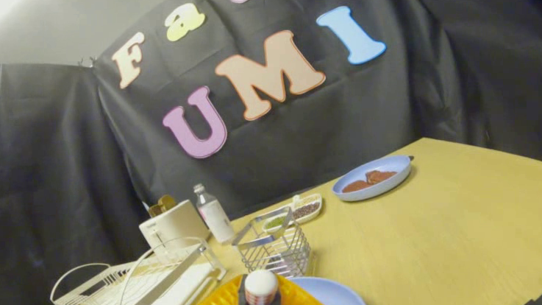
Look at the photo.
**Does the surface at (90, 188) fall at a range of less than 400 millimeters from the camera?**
no

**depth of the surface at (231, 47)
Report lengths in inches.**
approx. 38.2 inches

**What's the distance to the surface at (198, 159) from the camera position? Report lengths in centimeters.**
approx. 108.4 centimeters

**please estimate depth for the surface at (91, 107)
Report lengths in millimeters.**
approx. 1112 millimeters

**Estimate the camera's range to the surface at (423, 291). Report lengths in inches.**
approx. 6.4 inches

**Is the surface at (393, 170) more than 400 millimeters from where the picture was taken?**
yes

